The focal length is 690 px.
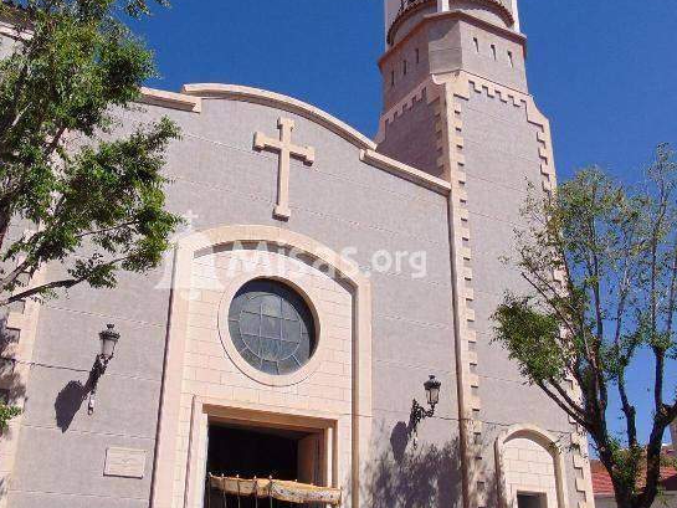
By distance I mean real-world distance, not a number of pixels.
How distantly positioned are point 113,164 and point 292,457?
10661mm

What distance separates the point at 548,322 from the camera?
1566 centimetres

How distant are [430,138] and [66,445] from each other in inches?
540

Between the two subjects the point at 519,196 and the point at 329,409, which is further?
the point at 519,196

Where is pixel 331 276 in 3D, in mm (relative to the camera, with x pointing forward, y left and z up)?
(16715, 191, -544)

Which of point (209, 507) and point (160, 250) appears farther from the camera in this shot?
point (209, 507)

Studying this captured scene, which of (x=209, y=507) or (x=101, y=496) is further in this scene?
(x=209, y=507)

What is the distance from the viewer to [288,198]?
16.9 metres

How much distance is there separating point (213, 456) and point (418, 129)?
457 inches

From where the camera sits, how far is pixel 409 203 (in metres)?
18.9

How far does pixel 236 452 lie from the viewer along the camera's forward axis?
727 inches

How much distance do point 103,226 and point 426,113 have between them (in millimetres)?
12690

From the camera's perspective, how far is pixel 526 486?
56.6 ft

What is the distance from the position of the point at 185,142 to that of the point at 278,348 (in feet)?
17.4

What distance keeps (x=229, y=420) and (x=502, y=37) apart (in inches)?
627

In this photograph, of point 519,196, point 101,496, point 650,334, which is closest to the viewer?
point 101,496

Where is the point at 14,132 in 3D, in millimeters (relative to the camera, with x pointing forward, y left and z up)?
(10018, 4867, 1829)

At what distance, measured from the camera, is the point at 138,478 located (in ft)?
42.0

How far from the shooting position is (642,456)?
1428 centimetres

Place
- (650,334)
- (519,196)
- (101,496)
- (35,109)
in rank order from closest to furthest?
1. (35,109)
2. (101,496)
3. (650,334)
4. (519,196)

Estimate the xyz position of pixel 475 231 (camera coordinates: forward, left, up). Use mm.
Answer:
(19480, -3785, 621)

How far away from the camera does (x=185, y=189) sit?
1559 centimetres

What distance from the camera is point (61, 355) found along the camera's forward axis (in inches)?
504
